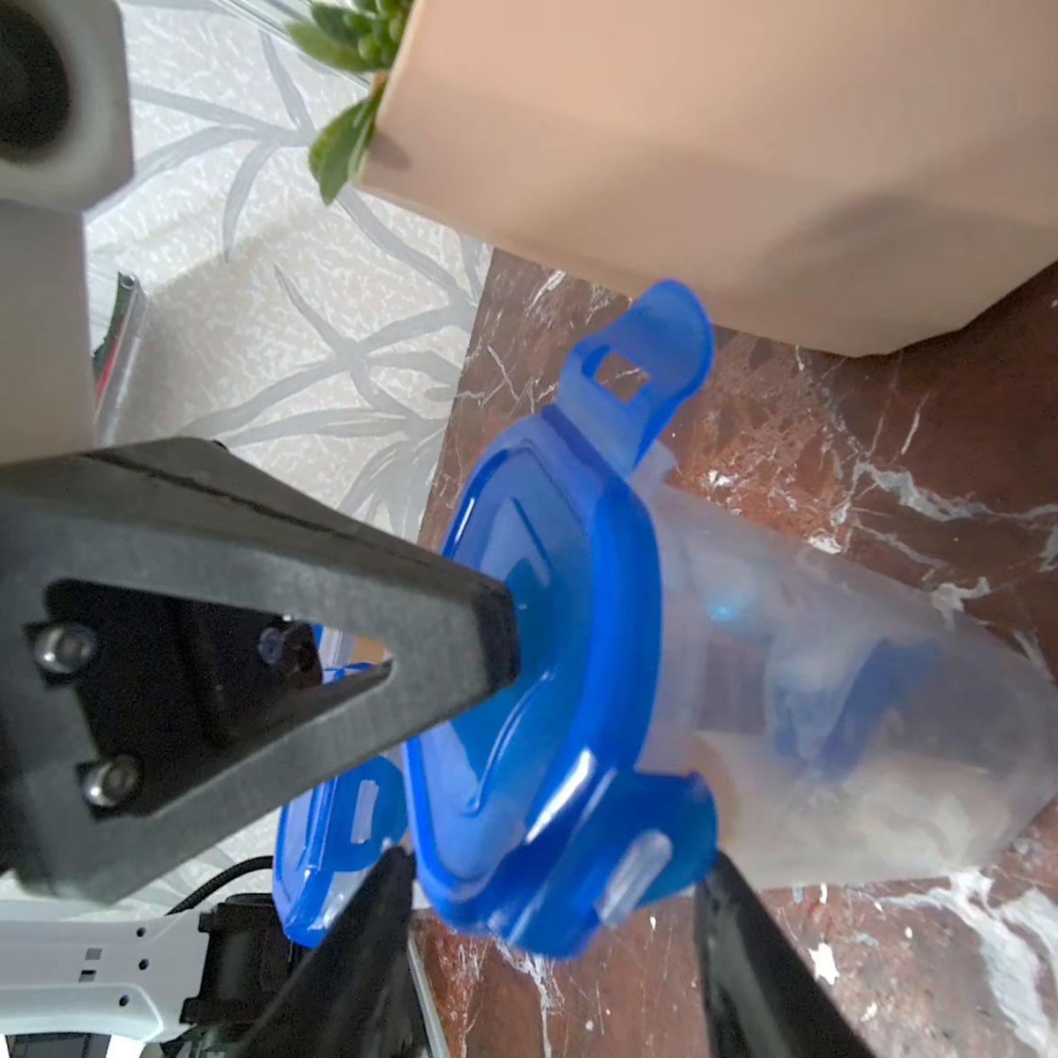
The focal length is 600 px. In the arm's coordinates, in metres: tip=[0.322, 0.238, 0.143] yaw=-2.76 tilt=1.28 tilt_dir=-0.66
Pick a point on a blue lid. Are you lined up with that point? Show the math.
Blue lid: at (545, 642)
Spot straight below the gripper: (550, 871)
Gap right in the image ≈ 0.016 m
Gap up in the image ≈ 0.029 m
Image right, in the arm's axes = (cos(yaw), sin(yaw)) = (cos(-2.76), sin(-2.76)) = (-0.928, -0.372)
Image up, in the arm's axes = (-sin(yaw), cos(yaw)) = (0.372, -0.928)
Move = gap right · image right + gap up · image up = 0.016 · (-0.928, -0.372) + 0.029 · (0.372, -0.928) = (-0.004, -0.033) m
New position = tip + move = (0.322, 0.238) + (-0.004, -0.033) = (0.318, 0.205) m
Distance to move = √((-0.004)² + (-0.033)²) = 0.033 m
Lined up (within 0.02 m)? 0.033 ≥ 0.02, so no
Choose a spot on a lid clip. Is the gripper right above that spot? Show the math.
Lid clip: at (635, 871)
Spot straight below the gripper: (550, 871)
Gap right in the image ≈ 0.022 m
Gap up in the image ≈ 0.000 m
Image right, in the arm's axes = (cos(yaw), sin(yaw)) = (cos(-2.76), sin(-2.76)) = (-0.928, -0.372)
Image up, in the arm's axes = (-sin(yaw), cos(yaw)) = (0.372, -0.928)
Move = gap right · image right + gap up · image up = 0.022 · (-0.928, -0.372) + 0.000 · (0.372, -0.928) = (-0.020, -0.008) m
New position = tip + move = (0.322, 0.238) + (-0.020, -0.008) = (0.302, 0.230) m
Distance to move = √((-0.020)² + (-0.008)²) = 0.022 m
Lined up (within 0.02 m)? 0.022 ≥ 0.02, so no
